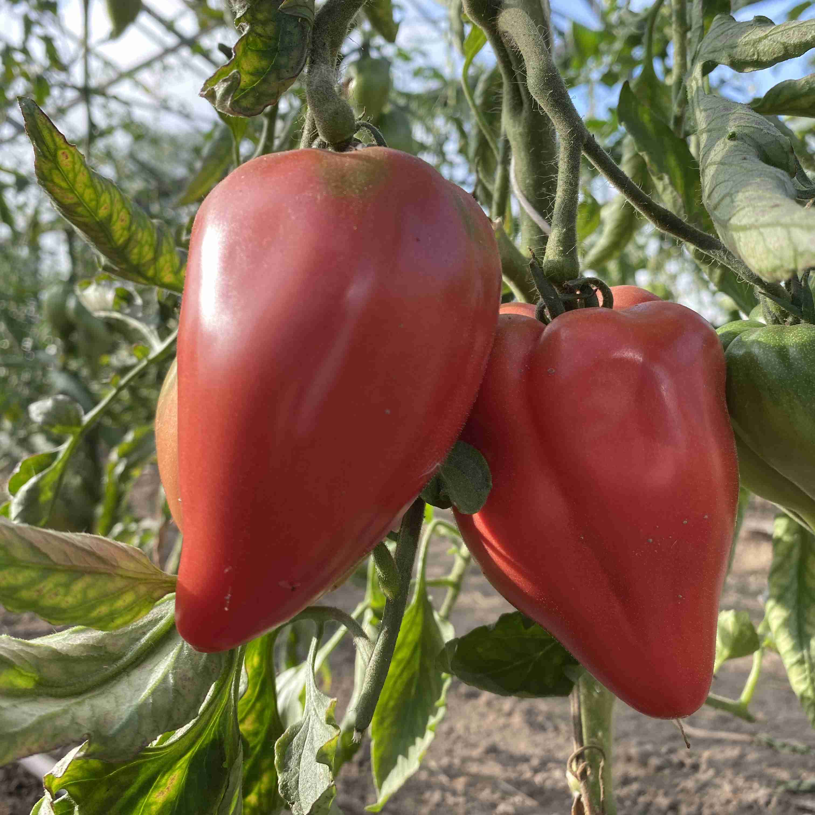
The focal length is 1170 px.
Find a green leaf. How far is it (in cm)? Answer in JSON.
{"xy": [677, 183], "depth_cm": 35.9}
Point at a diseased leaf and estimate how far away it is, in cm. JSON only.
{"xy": [409, 699], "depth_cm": 41.3}
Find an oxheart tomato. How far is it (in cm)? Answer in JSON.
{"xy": [317, 372], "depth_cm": 24.3}
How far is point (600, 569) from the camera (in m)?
0.278
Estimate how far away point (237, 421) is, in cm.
24.3
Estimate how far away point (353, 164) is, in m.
0.260
